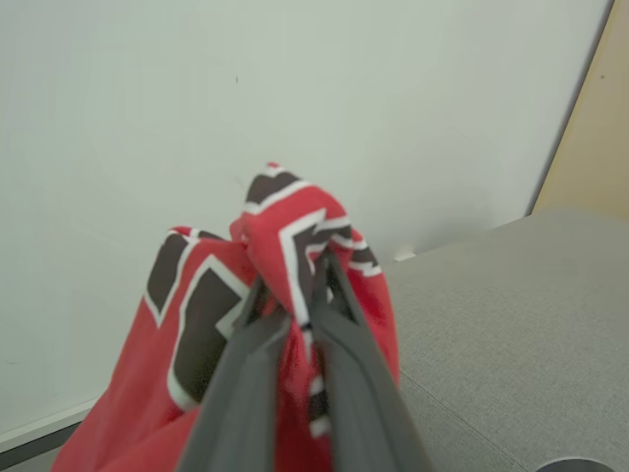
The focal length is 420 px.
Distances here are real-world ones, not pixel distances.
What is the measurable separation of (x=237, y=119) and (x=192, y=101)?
82 mm

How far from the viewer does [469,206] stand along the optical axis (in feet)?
4.331

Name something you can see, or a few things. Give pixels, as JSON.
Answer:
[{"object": "jersey", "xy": [195, 312]}]

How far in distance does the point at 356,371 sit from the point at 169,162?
0.579 m

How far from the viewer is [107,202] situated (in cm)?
55.5

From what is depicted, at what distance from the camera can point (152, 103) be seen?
0.541 meters

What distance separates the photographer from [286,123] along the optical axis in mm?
707

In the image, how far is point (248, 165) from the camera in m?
0.690

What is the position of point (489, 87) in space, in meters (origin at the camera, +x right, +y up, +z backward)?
(0.459, 0.390, -1.101)

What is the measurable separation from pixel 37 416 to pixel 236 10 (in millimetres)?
679

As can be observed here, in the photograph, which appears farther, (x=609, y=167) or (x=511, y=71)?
(x=609, y=167)

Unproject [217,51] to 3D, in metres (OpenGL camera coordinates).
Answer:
(-0.137, 0.261, -0.573)

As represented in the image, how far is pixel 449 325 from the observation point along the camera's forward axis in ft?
1.836

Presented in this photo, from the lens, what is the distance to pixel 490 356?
20.32 inches

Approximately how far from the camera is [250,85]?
2.070 feet

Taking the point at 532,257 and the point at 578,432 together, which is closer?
the point at 578,432

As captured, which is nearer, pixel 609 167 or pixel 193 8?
pixel 193 8

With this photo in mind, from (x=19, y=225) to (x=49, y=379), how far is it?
0.848 feet
